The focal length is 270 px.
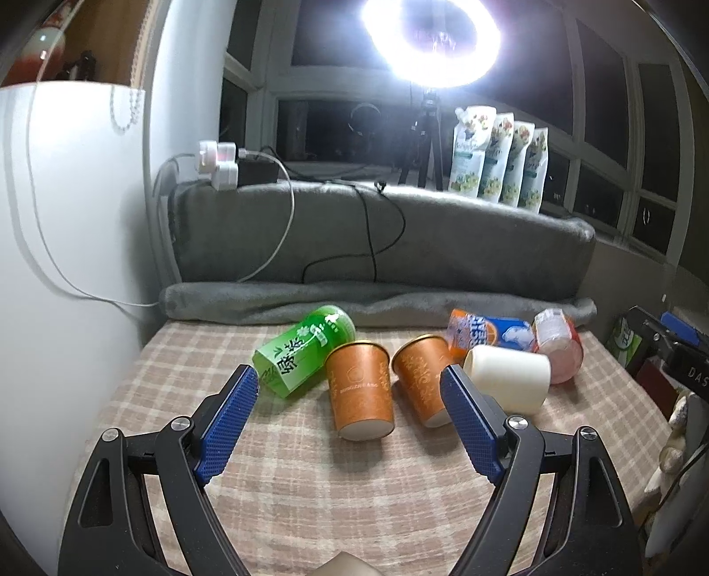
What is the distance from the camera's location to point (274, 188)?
0.358m

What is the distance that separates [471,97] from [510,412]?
120.6cm

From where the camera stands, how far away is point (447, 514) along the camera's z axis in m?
0.164

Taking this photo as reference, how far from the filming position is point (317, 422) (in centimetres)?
25.3

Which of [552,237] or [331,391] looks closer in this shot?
[331,391]

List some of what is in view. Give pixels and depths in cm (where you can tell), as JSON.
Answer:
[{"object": "white wall", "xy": [67, 266]}, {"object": "checked tablecloth", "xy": [355, 488], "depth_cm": 19.1}, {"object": "blue can", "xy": [488, 332], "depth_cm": 31.8}, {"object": "red-labelled cup", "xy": [559, 348], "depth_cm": 27.4}, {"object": "green cup", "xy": [306, 357], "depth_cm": 27.4}, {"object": "white cup", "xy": [510, 383], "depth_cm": 23.8}]

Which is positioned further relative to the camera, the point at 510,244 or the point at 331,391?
the point at 510,244

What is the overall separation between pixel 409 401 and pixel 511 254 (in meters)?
0.312

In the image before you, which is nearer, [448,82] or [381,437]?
[381,437]

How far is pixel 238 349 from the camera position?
33.7cm

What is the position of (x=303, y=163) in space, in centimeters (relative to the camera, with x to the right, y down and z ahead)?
(-19.4, -54.8, 103.5)

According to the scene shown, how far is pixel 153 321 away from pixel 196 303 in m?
0.128

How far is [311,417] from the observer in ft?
0.847

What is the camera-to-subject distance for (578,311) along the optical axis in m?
0.407

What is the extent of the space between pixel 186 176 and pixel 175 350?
0.357 meters

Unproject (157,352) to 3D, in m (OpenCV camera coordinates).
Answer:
(-0.267, 0.081, 0.306)

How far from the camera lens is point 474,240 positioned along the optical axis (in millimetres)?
399

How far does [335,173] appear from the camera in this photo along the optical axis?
105.3 cm
